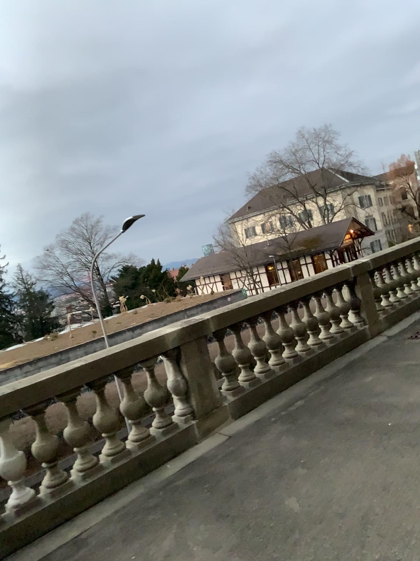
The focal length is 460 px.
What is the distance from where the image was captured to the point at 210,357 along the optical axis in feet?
15.1

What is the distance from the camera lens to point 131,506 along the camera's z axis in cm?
336

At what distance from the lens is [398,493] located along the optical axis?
2629 millimetres

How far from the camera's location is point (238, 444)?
155 inches

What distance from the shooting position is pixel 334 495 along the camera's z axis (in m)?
2.78

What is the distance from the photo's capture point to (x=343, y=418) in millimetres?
3869

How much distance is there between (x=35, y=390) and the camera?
340 centimetres

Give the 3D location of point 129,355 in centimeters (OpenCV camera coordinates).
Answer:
(-69, 69, 400)

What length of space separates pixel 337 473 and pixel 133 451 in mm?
1703

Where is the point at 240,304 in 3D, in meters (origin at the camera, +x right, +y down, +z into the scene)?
(0.34, 0.32, 4.91)

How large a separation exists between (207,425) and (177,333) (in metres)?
0.94

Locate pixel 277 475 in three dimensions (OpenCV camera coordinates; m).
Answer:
(0.48, 1.39, 3.21)

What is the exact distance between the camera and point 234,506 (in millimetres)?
2965

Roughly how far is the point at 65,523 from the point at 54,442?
563 millimetres

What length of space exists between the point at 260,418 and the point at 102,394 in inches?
61.8

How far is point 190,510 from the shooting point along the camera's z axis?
3.07 metres
